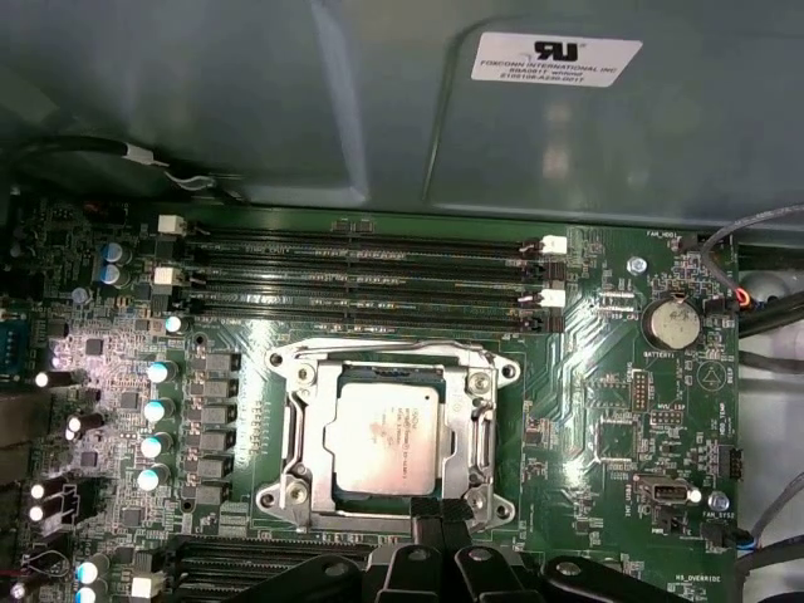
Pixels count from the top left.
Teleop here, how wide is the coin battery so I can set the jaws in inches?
The estimated width of the coin battery is 0.9 inches.
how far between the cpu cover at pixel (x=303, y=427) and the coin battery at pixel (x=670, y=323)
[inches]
The real-world distance between the cpu cover and the coin battery is approximately 6.0 inches.
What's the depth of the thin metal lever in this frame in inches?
From the look of it, the thin metal lever is 7.9 inches from the camera.
